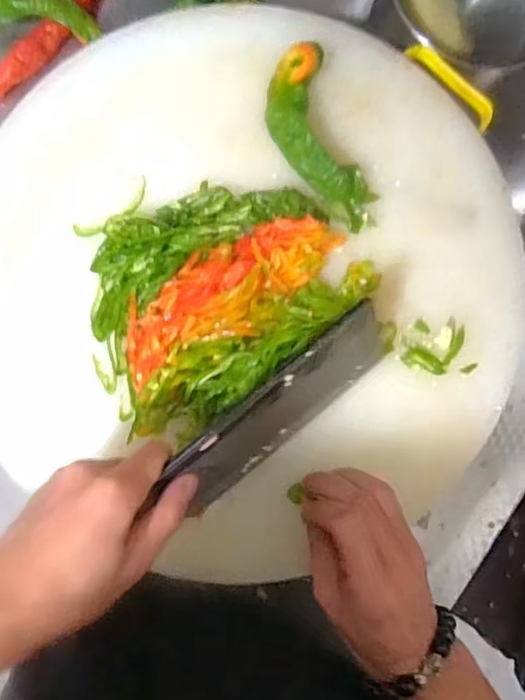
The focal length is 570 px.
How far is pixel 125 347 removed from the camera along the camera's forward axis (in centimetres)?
40.6

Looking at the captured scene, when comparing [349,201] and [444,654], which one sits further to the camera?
[349,201]

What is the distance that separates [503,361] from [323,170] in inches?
7.51

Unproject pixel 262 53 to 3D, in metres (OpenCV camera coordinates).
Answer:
(-0.001, -0.214, 0.410)

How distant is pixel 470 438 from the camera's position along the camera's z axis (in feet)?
1.424

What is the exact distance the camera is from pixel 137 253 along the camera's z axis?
395 mm

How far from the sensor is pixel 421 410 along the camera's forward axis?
43.4 centimetres

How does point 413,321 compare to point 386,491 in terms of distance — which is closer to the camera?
point 386,491

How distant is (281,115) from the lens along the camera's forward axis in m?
0.402

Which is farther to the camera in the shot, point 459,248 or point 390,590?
point 459,248

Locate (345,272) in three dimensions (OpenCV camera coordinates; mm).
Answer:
(59, -57, 422)

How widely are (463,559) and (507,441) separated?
0.385 ft

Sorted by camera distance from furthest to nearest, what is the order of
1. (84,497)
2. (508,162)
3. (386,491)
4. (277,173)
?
(508,162) → (277,173) → (386,491) → (84,497)

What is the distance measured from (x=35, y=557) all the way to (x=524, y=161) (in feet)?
1.774

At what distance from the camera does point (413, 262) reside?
0.428 m

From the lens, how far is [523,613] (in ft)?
2.422

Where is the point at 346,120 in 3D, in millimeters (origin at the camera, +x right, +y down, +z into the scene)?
(60, -169, 424)

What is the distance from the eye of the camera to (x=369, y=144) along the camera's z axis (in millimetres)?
426

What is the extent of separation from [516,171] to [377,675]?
1.530ft

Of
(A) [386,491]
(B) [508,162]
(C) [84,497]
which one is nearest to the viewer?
(C) [84,497]

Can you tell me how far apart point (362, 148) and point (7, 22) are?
1.135 ft

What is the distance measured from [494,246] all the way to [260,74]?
21.1 cm

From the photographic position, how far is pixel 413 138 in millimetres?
423
